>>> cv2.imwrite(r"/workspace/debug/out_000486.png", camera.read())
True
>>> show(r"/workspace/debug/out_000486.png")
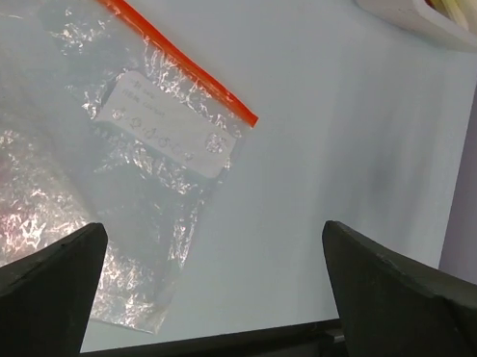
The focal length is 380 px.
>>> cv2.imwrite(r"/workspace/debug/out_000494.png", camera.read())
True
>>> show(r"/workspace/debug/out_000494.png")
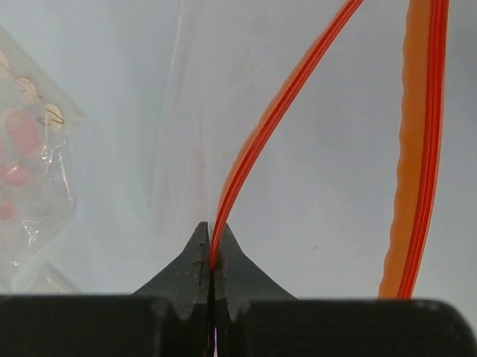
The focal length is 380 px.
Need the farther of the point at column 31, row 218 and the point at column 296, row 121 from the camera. point at column 31, row 218
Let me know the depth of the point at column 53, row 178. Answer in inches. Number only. 14.8
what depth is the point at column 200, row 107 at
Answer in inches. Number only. 13.4
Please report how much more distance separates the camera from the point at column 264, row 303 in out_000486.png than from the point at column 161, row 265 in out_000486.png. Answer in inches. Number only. 4.1
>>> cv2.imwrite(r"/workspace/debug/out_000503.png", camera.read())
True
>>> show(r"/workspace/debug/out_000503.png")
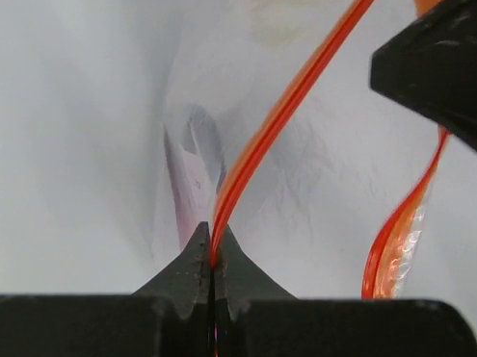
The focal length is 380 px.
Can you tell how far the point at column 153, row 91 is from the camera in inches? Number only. 13.6
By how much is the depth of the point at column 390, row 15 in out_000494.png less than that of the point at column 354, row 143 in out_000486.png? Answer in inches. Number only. 10.0
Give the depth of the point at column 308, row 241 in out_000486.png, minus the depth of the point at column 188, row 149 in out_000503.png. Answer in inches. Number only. 6.5
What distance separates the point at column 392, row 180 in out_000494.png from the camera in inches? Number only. 12.2
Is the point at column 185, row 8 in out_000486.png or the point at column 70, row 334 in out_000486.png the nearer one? point at column 70, row 334 in out_000486.png
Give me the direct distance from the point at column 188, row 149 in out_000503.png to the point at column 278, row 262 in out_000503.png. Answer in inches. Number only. 5.4
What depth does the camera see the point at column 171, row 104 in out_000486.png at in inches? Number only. 14.2
